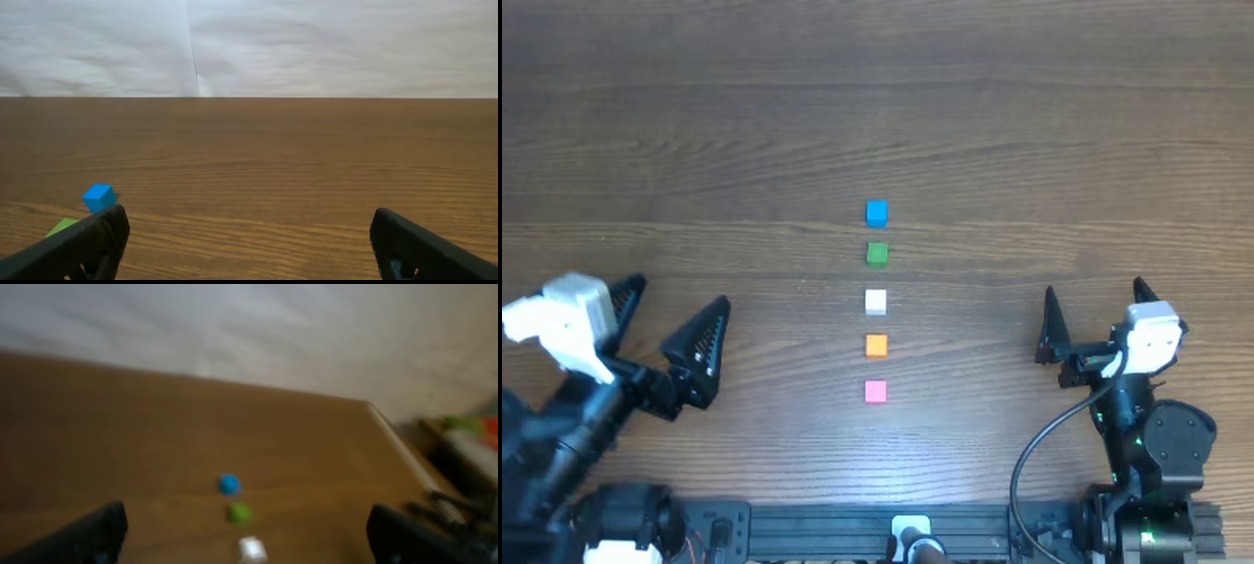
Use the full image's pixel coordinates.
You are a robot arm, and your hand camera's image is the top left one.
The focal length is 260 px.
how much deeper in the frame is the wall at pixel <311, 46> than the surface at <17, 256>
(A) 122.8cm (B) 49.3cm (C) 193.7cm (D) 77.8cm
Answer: (B) 49.3cm
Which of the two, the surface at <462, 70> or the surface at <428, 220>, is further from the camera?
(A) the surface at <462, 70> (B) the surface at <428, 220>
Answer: (A) the surface at <462, 70>
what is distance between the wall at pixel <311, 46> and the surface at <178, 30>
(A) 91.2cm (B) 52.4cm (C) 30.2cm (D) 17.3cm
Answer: (C) 30.2cm
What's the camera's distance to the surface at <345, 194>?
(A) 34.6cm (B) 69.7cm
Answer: (A) 34.6cm
